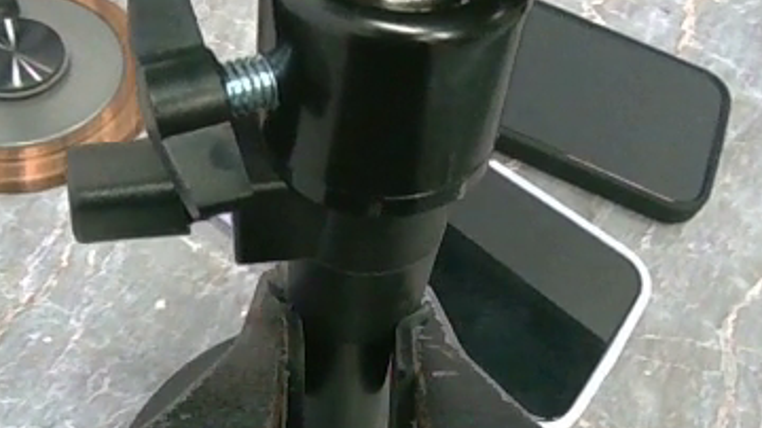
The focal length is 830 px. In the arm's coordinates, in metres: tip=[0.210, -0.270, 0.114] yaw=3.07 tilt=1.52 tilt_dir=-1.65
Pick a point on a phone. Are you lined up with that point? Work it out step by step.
Phone: pixel (636, 134)
Spot straight below the gripper: (358, 299)
Error right in the picture ≈ 0.115 m
Error up in the picture ≈ 0.128 m
Picture right, in the arm's axes = (cos(yaw), sin(yaw)) = (cos(3.07), sin(3.07)) = (-0.997, 0.072)
Picture up, in the arm's axes = (-sin(yaw), cos(yaw)) = (-0.072, -0.997)
Move = error right · picture right + error up · picture up = 0.115 · (-0.997, 0.072) + 0.128 · (-0.072, -0.997) = (-0.124, -0.119) m
Target = tip + move = (0.210, -0.270) + (-0.124, -0.119) = (0.086, -0.389) m
Length of the move = √((-0.124)² + (-0.119)²) = 0.172 m
Lined up (within 0.02 m)? 0.172 ≥ 0.02, so no
